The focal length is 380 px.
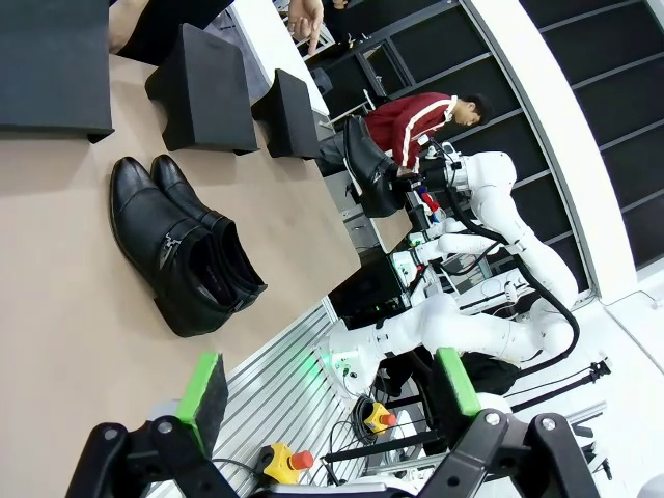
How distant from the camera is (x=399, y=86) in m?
4.266

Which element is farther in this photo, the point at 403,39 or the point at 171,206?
the point at 403,39

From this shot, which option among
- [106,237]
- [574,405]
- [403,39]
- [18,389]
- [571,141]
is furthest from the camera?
[403,39]

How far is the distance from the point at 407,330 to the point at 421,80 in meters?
4.012

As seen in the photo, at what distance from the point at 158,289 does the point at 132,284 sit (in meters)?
0.037

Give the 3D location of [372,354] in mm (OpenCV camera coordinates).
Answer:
(121, 290, 1067)

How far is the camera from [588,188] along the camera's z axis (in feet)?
11.906

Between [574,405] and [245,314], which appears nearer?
[245,314]

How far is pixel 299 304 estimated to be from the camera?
80.5 centimetres

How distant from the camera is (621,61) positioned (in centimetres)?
303.3

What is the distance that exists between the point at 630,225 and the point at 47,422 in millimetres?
5106

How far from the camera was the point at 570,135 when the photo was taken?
357.0 centimetres

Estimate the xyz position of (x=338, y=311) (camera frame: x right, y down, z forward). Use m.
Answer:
(0.045, 0.351, 2.303)

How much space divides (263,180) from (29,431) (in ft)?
2.399

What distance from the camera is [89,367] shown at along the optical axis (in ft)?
1.124

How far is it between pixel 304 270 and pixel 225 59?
51.0cm

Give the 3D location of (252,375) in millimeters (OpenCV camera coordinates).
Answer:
(-173, 265, 788)

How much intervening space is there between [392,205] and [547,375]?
3174 mm

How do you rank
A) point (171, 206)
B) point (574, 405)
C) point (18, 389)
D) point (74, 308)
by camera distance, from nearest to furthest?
point (18, 389) < point (74, 308) < point (171, 206) < point (574, 405)

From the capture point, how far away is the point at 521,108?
12.646 ft

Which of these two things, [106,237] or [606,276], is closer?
[106,237]

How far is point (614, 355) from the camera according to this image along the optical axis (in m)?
2.710

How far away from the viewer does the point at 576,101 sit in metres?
3.430
